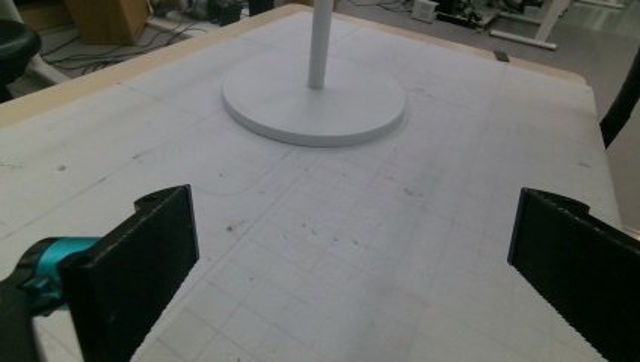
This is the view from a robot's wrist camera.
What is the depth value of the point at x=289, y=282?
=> 199 mm
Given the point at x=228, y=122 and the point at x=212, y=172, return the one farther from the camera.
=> the point at x=228, y=122
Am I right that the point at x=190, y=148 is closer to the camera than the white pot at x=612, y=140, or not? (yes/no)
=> no white pot visible
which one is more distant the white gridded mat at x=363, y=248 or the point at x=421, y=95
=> the point at x=421, y=95
